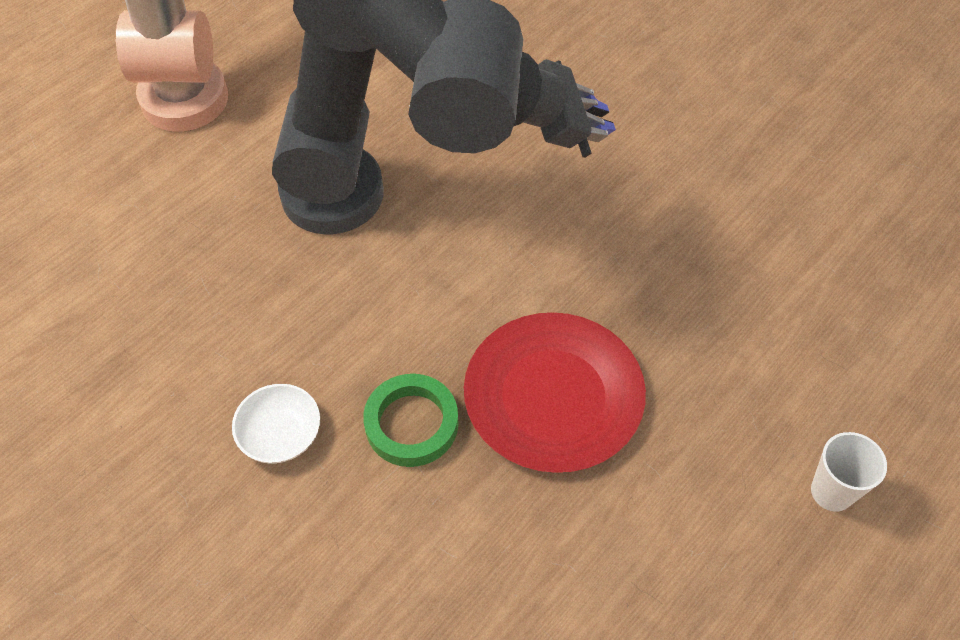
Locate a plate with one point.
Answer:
(554, 392)

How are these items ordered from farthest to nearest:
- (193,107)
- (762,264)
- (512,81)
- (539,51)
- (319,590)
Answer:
(539,51) → (193,107) → (762,264) → (319,590) → (512,81)

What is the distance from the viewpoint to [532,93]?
103.6 centimetres

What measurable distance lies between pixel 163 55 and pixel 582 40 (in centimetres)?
61.4

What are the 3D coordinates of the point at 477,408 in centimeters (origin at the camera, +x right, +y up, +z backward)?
(-0.3, -10.4, -117.5)

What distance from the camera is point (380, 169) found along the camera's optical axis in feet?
4.444

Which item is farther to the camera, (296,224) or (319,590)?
(296,224)

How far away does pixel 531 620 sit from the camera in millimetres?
1057

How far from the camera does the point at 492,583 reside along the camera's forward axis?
1.078 m

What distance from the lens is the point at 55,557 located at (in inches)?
43.27

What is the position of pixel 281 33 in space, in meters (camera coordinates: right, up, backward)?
(-0.306, 0.441, -1.546)

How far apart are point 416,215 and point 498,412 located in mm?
320

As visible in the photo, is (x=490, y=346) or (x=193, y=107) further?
(x=193, y=107)

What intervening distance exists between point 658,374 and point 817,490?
226mm

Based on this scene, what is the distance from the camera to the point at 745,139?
1418 mm

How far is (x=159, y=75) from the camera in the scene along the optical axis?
1.364 meters

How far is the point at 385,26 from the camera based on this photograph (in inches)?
39.63

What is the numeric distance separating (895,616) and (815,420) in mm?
234
